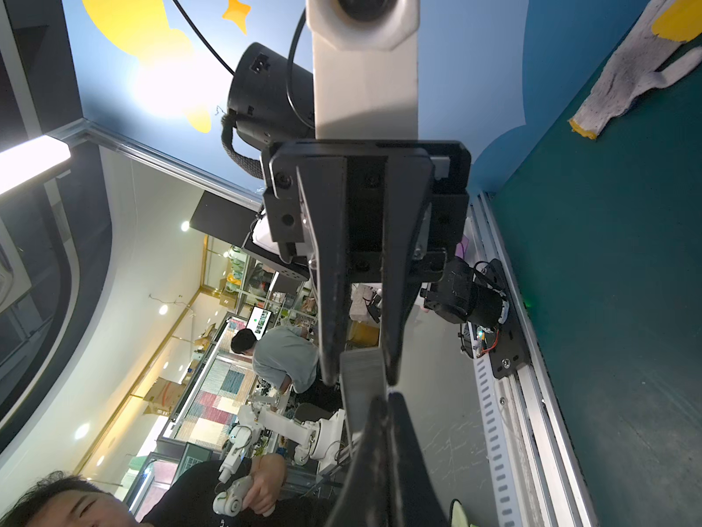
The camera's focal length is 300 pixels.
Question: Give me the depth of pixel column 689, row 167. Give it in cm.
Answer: Roughly 27.7 cm

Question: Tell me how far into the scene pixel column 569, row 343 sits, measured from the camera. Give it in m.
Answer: Roughly 0.358 m

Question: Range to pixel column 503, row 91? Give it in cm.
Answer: Roughly 54.0 cm

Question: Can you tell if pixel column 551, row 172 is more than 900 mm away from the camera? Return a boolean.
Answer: False

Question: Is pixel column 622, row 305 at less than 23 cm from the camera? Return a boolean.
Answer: False

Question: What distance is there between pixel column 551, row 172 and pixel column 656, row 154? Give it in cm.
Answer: Roughly 16.8 cm

